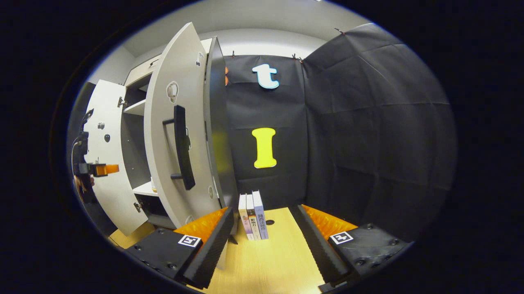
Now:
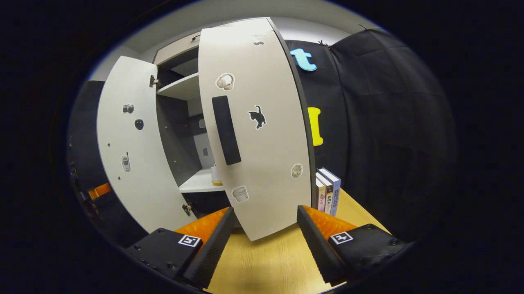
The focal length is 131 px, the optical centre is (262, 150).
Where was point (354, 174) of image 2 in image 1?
[312, 197]
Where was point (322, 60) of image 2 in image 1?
[289, 76]
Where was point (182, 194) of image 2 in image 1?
[135, 195]
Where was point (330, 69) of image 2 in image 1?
[297, 85]
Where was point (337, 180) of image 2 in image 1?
[260, 205]
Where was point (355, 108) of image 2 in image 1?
[317, 128]
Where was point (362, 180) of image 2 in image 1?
[320, 204]
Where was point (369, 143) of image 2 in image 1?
[328, 167]
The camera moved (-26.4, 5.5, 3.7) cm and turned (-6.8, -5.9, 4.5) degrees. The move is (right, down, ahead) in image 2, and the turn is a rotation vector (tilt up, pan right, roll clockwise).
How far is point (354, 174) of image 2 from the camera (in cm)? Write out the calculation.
Match in image 1: (312, 197)
Lens distortion: too large to triangulate
Estimated depth ~ 93.1 cm
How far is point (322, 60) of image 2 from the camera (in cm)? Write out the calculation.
Match in image 1: (289, 76)
Lens distortion: too large to triangulate
Estimated depth ~ 77.9 cm
